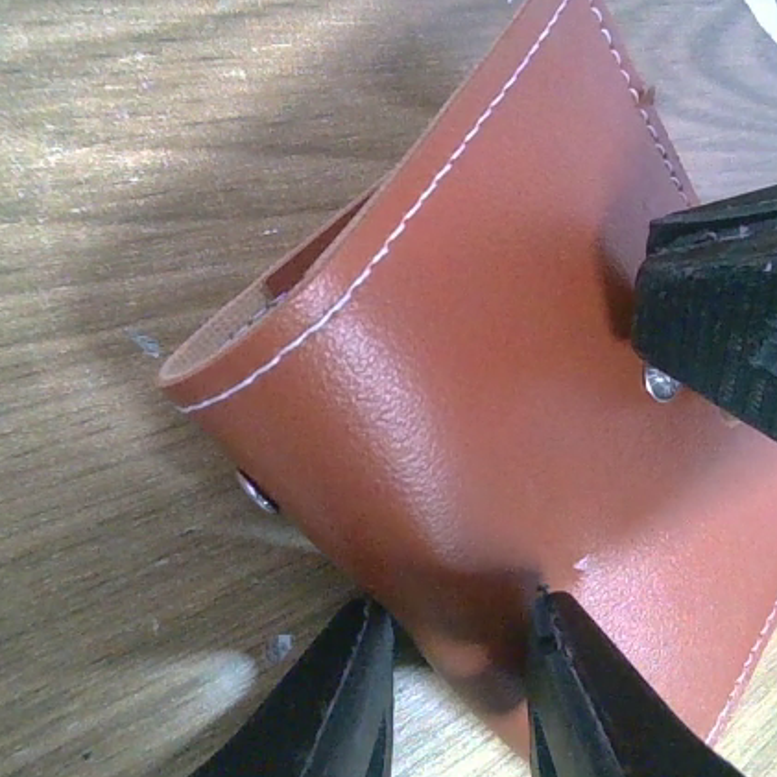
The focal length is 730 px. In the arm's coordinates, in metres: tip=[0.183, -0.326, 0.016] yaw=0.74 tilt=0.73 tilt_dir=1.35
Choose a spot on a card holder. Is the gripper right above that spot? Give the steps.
Card holder: at (454, 358)
Spot straight below the gripper: (457, 643)
Error right in the picture ≈ -0.007 m
Error up in the picture ≈ 0.038 m
Picture right, in the arm's axes = (cos(yaw), sin(yaw)) = (cos(0.74), sin(0.74)) = (0.738, 0.674)
Picture up, in the arm's axes = (-sin(yaw), cos(yaw)) = (-0.674, 0.738)
Move = error right * picture right + error up * picture up = -0.007 * (0.738, 0.674) + 0.038 * (-0.674, 0.738) = (-0.031, 0.023) m
Target = tip + move = (0.183, -0.326) + (-0.031, 0.023) = (0.152, -0.303) m
Distance to move = sqrt((-0.031)^2 + 0.023^2) = 0.039 m
Lined up (within 0.02 m)? 0.039 >= 0.02, so no
